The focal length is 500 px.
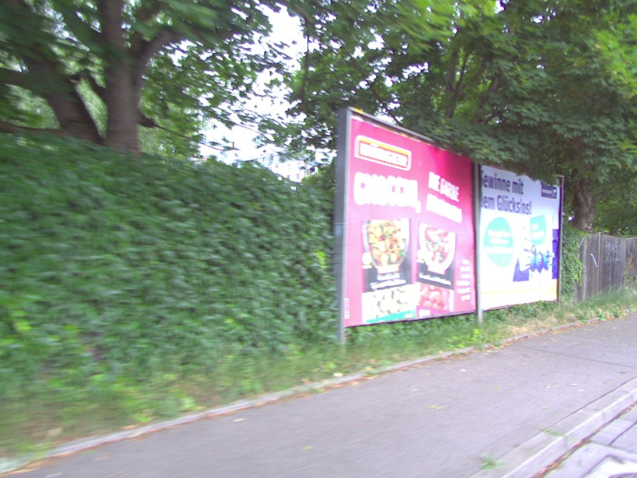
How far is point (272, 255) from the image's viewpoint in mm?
5611

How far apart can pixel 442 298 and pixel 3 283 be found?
20.7 feet

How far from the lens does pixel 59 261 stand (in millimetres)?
3858

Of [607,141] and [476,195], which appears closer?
[607,141]

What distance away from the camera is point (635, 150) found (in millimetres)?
7560

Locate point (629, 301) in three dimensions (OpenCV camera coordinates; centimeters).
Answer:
(772, 151, 1359)

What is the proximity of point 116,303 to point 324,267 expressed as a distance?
2.79 metres

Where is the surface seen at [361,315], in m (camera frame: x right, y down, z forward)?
(0.55, 0.95, 6.62)

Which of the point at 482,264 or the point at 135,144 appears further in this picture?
the point at 482,264

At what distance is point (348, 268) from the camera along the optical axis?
642 cm

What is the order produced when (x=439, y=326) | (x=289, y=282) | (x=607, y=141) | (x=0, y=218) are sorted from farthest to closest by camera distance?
(x=439, y=326) > (x=607, y=141) > (x=289, y=282) > (x=0, y=218)

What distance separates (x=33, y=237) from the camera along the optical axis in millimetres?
3702

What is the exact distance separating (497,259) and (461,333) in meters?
2.30

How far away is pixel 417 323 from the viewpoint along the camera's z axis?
25.3 feet

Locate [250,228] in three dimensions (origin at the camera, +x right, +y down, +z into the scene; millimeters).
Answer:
(-750, -108, 5445)

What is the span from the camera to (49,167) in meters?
4.01

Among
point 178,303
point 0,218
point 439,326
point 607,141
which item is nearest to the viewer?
point 0,218

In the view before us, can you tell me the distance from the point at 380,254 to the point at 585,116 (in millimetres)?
3388

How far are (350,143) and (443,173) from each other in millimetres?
2484

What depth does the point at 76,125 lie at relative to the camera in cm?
524

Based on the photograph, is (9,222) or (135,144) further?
(135,144)

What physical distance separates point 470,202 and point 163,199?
5.82 metres

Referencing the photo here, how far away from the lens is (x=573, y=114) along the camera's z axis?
24.5 ft
